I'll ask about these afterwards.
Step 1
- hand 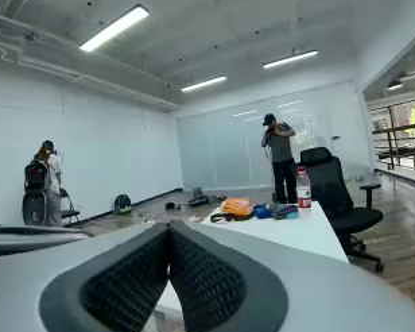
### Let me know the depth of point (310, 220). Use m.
0.93 m or so.

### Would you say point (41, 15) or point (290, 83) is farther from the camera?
The farther one is point (290, 83).

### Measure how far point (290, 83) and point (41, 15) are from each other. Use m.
About 6.19 m.

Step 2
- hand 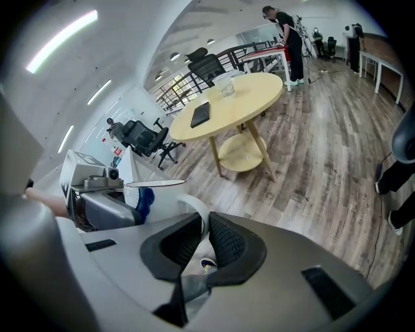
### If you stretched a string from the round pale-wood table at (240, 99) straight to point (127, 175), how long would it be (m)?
Just about 0.55 m.

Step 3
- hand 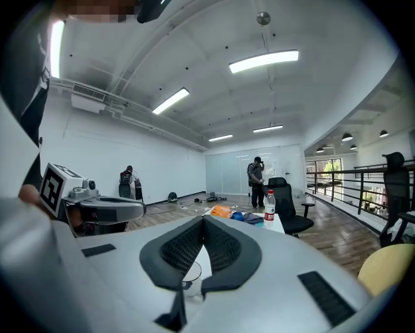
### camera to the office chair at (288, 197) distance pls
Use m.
About 1.41 m.

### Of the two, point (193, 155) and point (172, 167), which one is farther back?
Point (193, 155) is more distant.

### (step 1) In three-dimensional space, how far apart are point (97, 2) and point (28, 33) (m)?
Approximately 1.29 m.

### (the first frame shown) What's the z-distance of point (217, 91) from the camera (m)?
I'd say 6.22 m.

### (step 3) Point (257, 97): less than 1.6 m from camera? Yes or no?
no

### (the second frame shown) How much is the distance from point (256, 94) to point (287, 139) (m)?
Roughly 0.90 m in a straight line.

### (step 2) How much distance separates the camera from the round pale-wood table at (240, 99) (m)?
0.29 m, roughly.

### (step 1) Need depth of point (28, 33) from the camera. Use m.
1.73 m.

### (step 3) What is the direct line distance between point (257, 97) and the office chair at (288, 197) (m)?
It's about 3.62 m.

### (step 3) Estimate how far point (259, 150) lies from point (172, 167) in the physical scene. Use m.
Approximately 4.56 m.

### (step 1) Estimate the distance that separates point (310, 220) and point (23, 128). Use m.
It's about 4.03 m.

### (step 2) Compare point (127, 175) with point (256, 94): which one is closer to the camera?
Point (256, 94) is nearer.

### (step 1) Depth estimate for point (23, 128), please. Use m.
Point (23, 128) sits about 2.59 m away.

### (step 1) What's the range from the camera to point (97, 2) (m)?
About 2.33 m from the camera.

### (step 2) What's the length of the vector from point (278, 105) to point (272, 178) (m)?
The distance is about 1.22 m.

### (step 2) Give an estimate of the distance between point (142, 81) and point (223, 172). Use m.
I get 5.78 m.

